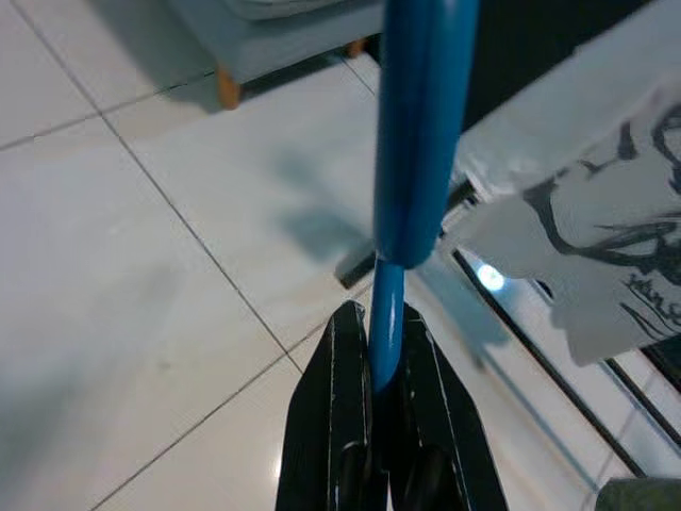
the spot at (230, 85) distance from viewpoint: 827 millimetres
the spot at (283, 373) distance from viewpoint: 727 millimetres
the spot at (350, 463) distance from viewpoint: 63 millimetres
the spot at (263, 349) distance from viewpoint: 732 millimetres
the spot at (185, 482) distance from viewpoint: 624 millimetres
